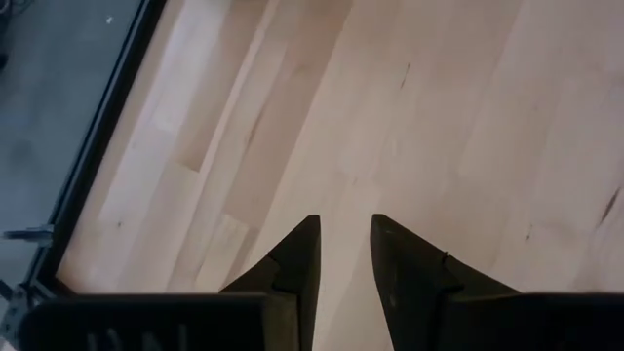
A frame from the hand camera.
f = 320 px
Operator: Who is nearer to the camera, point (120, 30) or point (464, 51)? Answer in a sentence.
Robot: Point (464, 51) is closer.
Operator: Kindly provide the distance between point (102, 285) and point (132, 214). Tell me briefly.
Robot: Around 8.6cm, point to point.
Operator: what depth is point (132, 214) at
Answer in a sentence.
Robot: I'd say 35.5cm.
